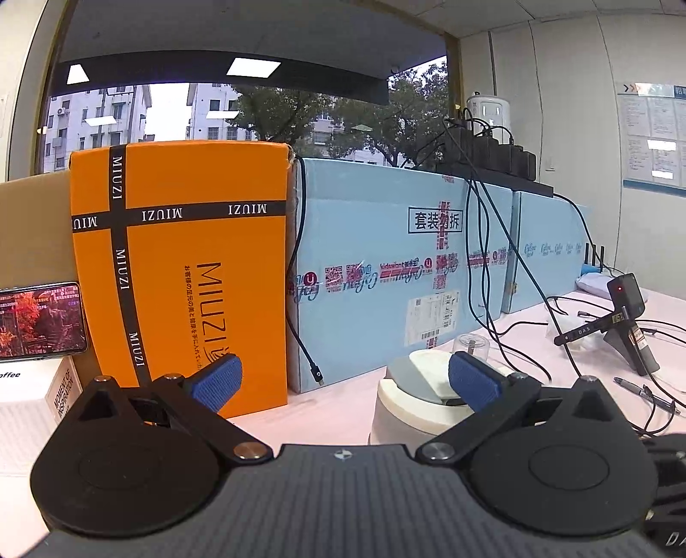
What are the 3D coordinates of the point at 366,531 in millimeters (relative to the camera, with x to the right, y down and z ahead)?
(4, 40, 40)

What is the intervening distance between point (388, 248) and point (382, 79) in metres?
4.180

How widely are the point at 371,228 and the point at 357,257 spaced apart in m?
0.042

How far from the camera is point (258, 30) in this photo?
8.033 feet

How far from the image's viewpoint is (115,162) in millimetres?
204

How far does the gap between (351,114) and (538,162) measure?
231.6 centimetres

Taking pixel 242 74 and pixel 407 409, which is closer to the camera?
pixel 407 409

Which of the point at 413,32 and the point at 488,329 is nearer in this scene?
the point at 488,329

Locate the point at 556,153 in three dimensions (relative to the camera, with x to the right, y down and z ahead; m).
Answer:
(1.665, -0.995, 1.977)

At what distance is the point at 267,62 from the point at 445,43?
204.3 centimetres

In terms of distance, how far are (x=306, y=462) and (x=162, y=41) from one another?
385.6cm

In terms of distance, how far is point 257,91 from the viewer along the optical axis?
3309 millimetres

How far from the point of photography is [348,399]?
388 millimetres

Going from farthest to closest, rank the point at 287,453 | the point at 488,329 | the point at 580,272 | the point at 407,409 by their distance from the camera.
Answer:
the point at 580,272 → the point at 488,329 → the point at 407,409 → the point at 287,453

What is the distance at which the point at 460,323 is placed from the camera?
0.563 meters

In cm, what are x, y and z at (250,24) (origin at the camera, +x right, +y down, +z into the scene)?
(-92.1, -250.6, 230.3)

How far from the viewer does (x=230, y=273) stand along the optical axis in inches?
11.48

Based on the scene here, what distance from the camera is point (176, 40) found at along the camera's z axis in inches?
91.82

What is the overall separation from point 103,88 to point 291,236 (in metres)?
3.780

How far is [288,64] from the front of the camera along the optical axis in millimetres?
3262

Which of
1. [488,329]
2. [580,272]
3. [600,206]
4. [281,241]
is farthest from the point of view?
[600,206]

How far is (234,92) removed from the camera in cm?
320.9

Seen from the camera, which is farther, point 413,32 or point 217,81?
point 217,81
